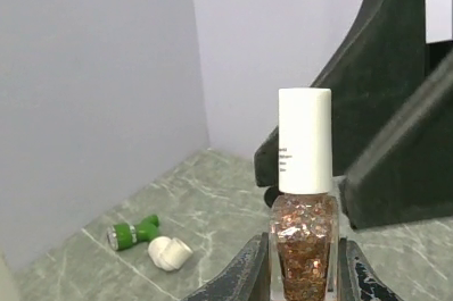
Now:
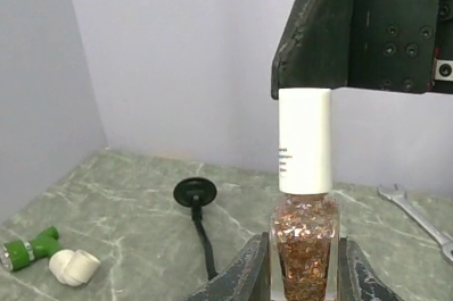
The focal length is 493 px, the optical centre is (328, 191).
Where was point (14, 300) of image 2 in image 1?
[115, 276]
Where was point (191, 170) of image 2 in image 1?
hidden
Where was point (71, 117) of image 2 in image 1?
[181, 117]
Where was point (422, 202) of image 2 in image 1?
out of view
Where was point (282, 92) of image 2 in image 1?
moved
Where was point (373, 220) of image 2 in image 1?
out of view
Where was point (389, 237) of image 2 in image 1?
out of view
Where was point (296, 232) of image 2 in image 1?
moved
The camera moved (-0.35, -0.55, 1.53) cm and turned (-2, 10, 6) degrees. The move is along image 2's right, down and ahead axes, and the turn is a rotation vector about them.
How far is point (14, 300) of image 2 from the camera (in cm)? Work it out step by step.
In image 1: (115, 276)
Lens distortion: too large to triangulate
Depth ≈ 62.4 cm
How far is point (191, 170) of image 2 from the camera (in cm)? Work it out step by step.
In image 1: hidden, so can't triangulate
Depth ≈ 90.2 cm
